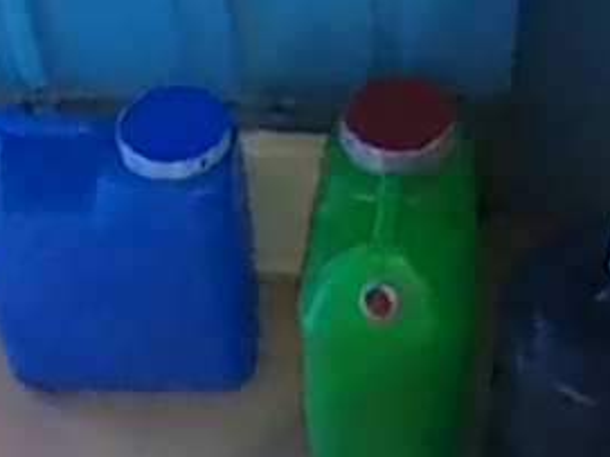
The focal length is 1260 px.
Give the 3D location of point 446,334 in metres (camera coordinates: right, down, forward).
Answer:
(0.144, 0.107, 1.266)

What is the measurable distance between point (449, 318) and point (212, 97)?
1.322 feet

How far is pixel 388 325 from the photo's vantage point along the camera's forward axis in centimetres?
126.4

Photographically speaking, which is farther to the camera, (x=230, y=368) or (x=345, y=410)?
(x=230, y=368)

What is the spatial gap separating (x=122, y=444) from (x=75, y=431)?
64 mm

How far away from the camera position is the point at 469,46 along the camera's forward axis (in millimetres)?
1622

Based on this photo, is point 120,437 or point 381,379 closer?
point 381,379

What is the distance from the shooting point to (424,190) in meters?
1.376

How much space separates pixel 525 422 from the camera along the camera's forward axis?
4.322ft

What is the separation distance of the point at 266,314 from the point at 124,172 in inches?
14.13

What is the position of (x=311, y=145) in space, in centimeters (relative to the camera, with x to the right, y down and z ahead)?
(0.9, -10.1, 153.2)

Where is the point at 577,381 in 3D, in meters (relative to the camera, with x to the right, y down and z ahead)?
(0.276, 0.155, 1.259)

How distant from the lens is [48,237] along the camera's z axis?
54.31 inches

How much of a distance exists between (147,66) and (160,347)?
1.123 ft

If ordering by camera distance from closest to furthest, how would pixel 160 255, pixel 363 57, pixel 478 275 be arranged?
pixel 478 275 → pixel 160 255 → pixel 363 57

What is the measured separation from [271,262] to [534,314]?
1.632 feet

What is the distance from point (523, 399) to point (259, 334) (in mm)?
433

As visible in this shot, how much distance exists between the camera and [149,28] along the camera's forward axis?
1.449 meters

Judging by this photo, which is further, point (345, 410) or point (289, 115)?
point (289, 115)

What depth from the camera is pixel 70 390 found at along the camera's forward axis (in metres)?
1.590

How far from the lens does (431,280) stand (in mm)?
1264

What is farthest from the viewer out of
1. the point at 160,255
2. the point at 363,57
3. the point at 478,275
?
the point at 363,57

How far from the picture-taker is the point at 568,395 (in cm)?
127.2
